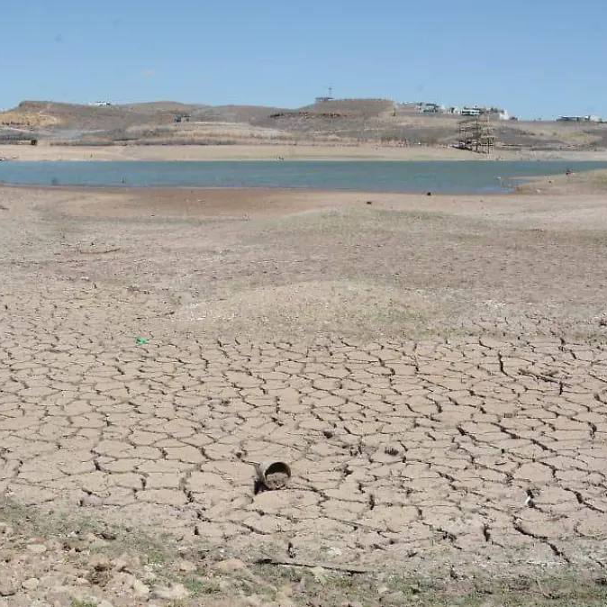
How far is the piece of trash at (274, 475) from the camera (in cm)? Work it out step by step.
Edge pixels: (257, 475), (291, 475)
Physical span ≈ 19.4 cm
Span in the image = 291 - 257 = 34 px
Focal length ≈ 850 px
Distance = focal length × physical span / span in the image = 850 × 19.4 / 34 = 485.0 cm
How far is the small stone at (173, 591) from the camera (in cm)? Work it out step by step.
Edge pixels: (153, 591), (189, 592)
Physical span ≈ 15.4 cm
Span in the image = √((189 - 153)² + (592 - 591)²) = 36 px
Distance = focal length × physical span / span in the image = 850 × 15.4 / 36 = 363.6 cm
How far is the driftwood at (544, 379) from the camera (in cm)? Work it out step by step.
Edge pixels: (519, 368), (564, 391)
Physical span ≈ 38.9 cm
Span in the image = √((564 - 519)² + (391 - 368)²) = 51 px
Distance = focal length × physical span / span in the image = 850 × 38.9 / 51 = 648.3 cm
